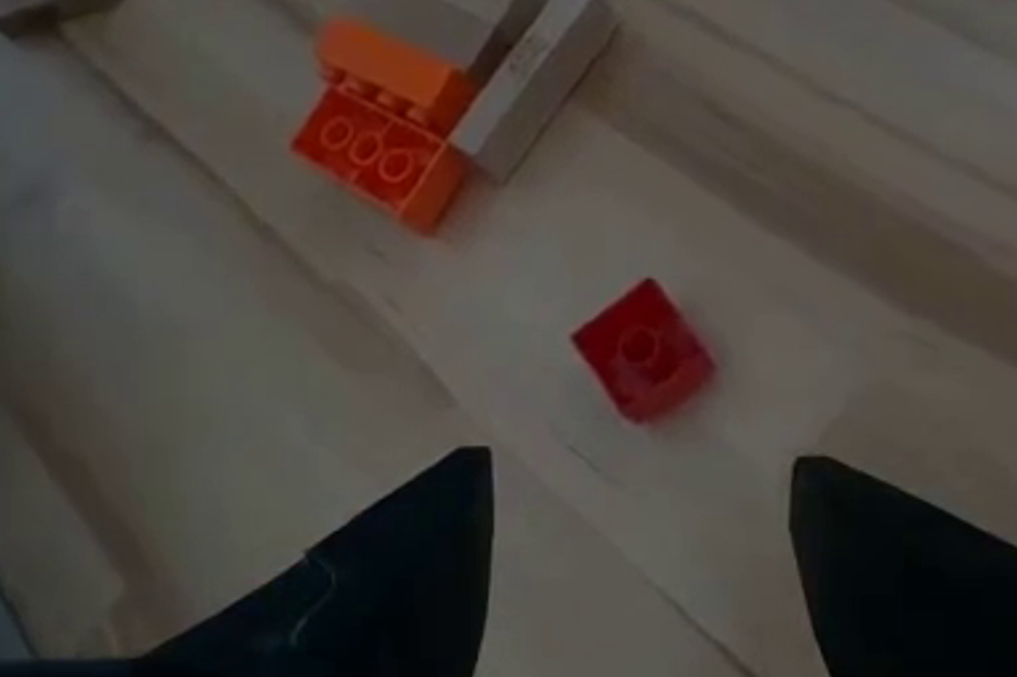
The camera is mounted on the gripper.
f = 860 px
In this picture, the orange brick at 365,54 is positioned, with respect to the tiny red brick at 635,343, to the left.
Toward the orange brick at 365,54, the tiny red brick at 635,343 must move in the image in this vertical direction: up.
